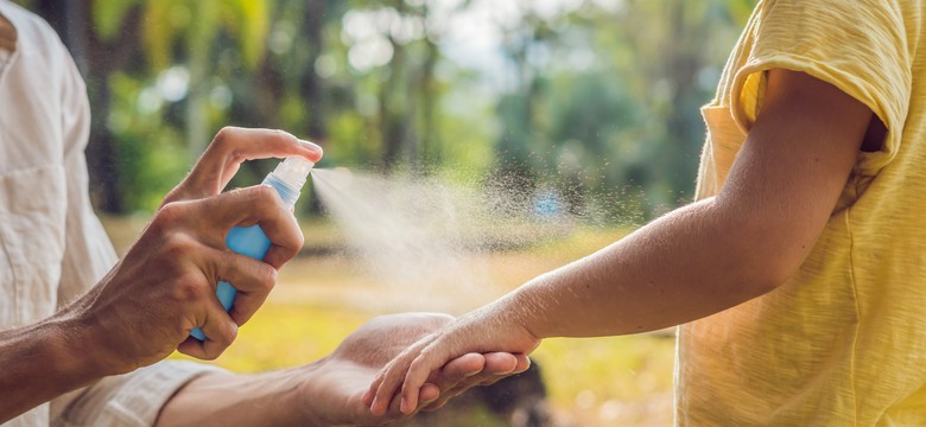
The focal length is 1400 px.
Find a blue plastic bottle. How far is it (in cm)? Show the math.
Pixel: (254, 235)
Edge pixels: (195, 337), (299, 159)
Size in the image = √((299 - 195)² + (337 - 159)²) = 206 px
Actual size ≈ 12.8 cm
Depth = focal length × actual size / size in the image = 1400 × 12.8 / 206 = 87.0 cm
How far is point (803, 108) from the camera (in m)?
0.79
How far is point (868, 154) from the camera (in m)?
0.81
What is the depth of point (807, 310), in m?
0.85
